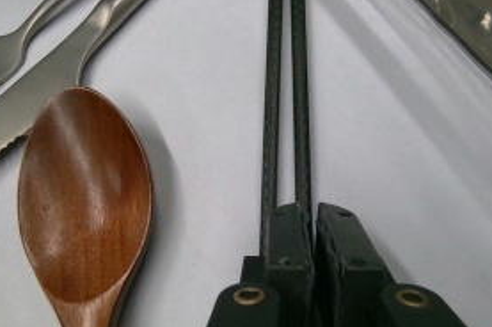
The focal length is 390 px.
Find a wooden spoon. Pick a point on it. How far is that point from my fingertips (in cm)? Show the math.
Where the fingertips would meet: pixel (300, 229), depth ≈ 11.2 cm
Wooden spoon: pixel (86, 176), depth ≈ 10.8 cm
Ahead = object depth - fingertip depth = 10.8 - 11.2 = -0.4 cm
Right of the fingertips ≈ -6.0 cm
Down from the fingertips ≈ -1.5 cm
Total distance = √(ahead² + right² + down²) = √((-0.4)² + (-6.0)² + (-1.5)²) = 6.2 cm
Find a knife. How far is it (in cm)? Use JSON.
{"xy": [2, 123], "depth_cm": 13.3}
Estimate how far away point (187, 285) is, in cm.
11.2
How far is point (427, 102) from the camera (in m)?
0.126
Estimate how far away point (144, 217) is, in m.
0.109
